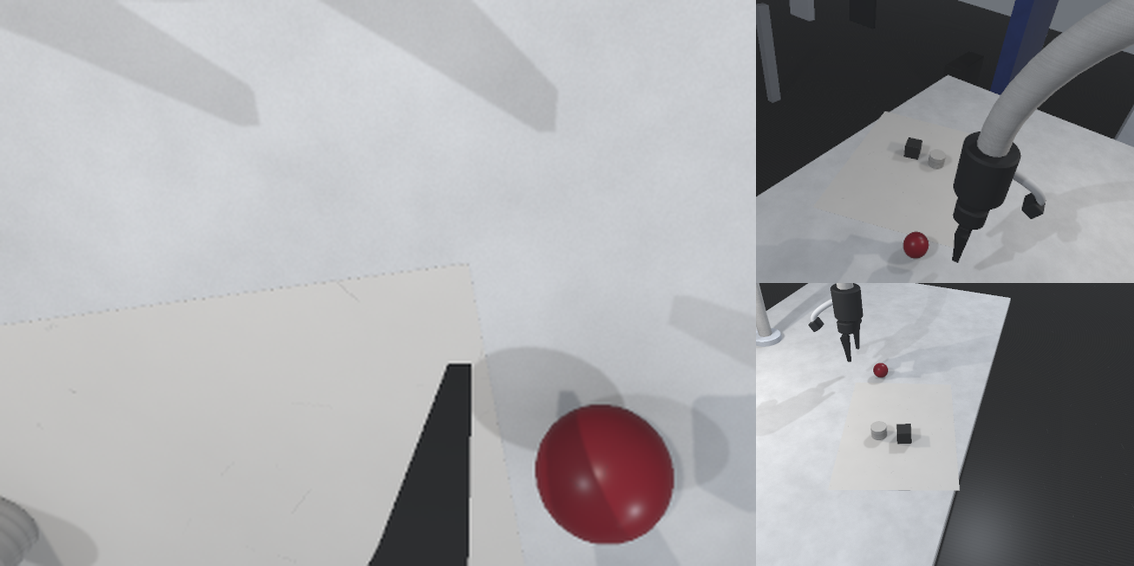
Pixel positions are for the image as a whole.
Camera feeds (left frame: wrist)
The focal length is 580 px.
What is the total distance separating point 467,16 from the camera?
13.8 centimetres

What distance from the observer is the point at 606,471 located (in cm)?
15.2

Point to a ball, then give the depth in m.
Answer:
(604, 473), 0.153 m

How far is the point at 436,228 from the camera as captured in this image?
16.5 centimetres

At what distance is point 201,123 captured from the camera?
16.3 cm

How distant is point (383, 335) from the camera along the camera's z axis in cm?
18.6
